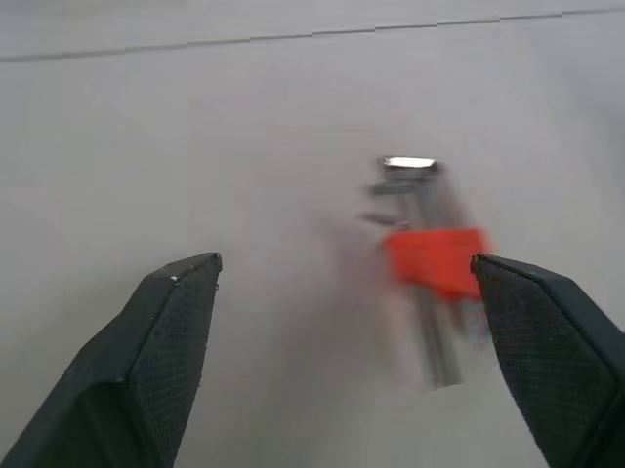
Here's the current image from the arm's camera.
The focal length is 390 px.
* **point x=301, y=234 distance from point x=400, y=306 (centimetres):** 4
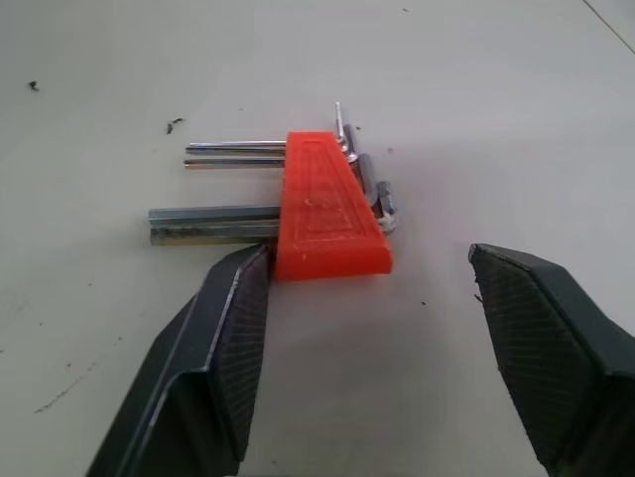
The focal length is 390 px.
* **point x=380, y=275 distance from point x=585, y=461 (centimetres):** 6
